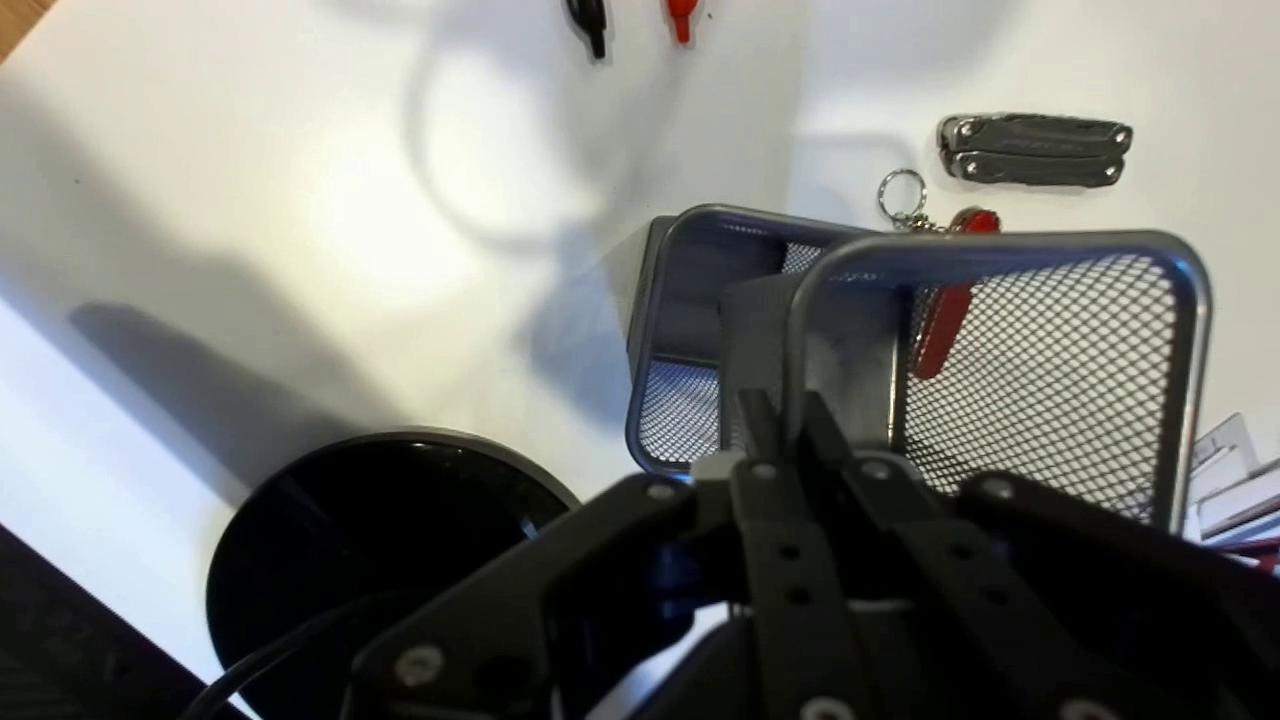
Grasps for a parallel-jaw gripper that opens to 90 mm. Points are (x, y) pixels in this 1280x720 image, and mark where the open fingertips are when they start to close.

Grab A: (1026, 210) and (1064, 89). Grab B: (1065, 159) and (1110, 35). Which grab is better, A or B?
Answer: A

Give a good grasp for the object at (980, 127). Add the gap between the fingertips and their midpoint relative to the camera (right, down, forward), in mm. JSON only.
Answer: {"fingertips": [[1016, 203], [1038, 92]], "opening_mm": 54, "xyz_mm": [191, -108, 369]}

